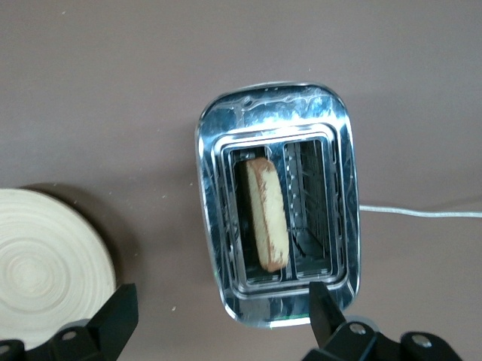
If the camera were rotated 180 degrees about its viewing axis, would the toaster appear to the left of the gripper?
A: yes
B: no
A
To measure how far the toaster is from the gripper, holding the tape's zero end at the toaster, which way would the tape run as seen from the camera, left or right?
A: right
B: left
B
Suppose the photo is turned upside down. Does the toast end up nearer the top than the toaster?
A: no
B: yes
B
